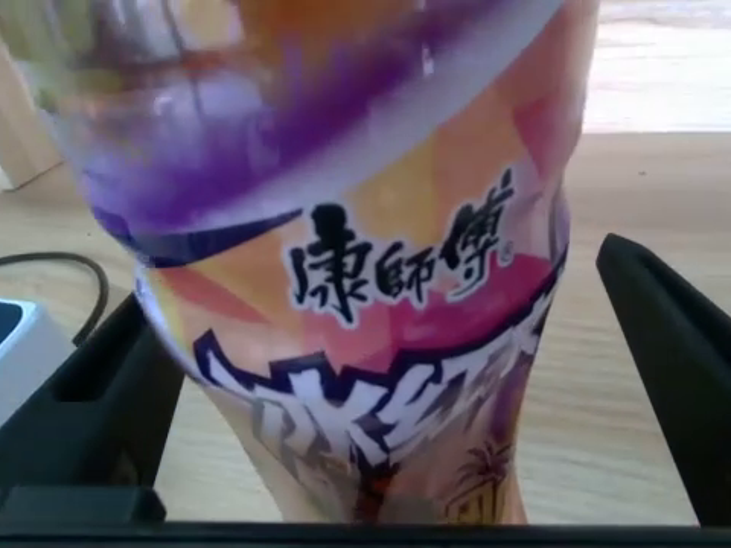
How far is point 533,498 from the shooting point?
0.490ft

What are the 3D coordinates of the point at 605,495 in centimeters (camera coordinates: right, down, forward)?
(6.9, 6.4, 14.3)

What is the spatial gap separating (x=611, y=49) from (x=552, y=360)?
0.223 metres

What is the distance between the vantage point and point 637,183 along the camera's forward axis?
26.3 cm

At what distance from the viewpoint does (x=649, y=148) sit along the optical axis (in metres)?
0.289

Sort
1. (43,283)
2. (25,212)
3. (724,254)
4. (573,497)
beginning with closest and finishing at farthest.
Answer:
1. (573,497)
2. (724,254)
3. (43,283)
4. (25,212)

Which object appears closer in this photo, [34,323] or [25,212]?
[34,323]

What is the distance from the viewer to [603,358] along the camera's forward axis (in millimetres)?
174

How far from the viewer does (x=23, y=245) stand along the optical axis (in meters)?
0.344

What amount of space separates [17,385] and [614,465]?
0.192 m

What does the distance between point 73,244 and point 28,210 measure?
10.3 cm

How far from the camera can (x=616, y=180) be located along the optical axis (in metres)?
0.269

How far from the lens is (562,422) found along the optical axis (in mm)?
159

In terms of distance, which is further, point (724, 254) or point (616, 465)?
point (724, 254)

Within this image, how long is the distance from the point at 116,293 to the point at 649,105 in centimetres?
34.2

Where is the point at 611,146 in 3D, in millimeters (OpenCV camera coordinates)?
(149, -77, 299)

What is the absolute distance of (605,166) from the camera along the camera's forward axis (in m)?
0.282
